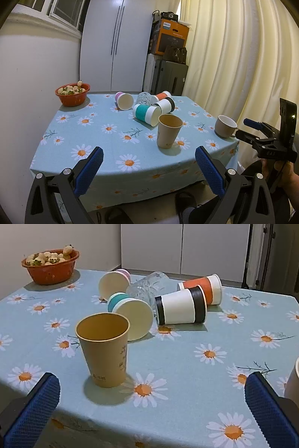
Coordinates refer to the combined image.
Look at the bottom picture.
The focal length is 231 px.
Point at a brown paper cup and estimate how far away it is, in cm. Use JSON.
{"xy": [103, 349], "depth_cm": 26.5}
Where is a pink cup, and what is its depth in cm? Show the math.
Pixel: (114, 282)
Opposite edges: (98, 289), (130, 276)
Size in pixels = sqrt((130 - 98)^2 + (289 - 276)^2) = 35 px
Actual size ≈ 8.2 cm
Distance = focal length * actual size / size in pixels = 231 * 8.2 / 35 = 54.1 cm
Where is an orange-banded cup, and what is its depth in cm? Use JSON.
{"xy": [211, 286], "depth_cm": 49.1}
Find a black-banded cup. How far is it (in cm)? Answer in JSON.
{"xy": [181, 305], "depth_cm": 42.6}
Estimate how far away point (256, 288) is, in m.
1.425
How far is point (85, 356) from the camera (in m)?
0.282
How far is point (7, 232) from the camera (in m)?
0.778
